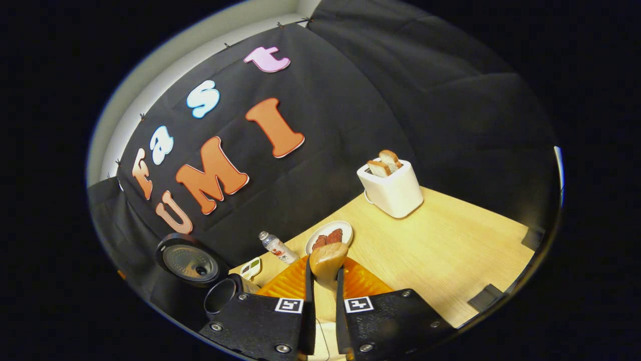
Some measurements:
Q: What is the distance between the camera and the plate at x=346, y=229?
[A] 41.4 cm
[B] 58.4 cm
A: [B]
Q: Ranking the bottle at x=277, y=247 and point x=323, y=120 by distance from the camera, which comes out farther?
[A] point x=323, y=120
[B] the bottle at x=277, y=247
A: [A]
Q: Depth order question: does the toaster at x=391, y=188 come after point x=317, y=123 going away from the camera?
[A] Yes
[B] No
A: [B]
